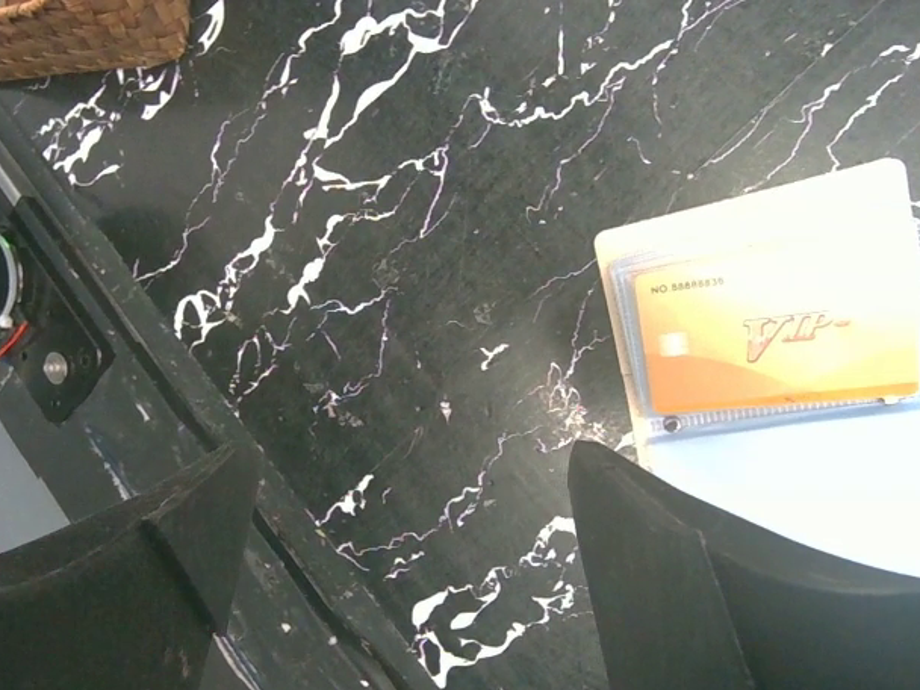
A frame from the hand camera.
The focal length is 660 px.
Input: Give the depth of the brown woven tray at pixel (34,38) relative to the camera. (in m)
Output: 0.323 m
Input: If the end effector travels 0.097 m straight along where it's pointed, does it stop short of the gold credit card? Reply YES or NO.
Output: NO
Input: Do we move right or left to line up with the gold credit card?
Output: right
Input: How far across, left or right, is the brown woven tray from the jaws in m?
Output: left 0.181 m
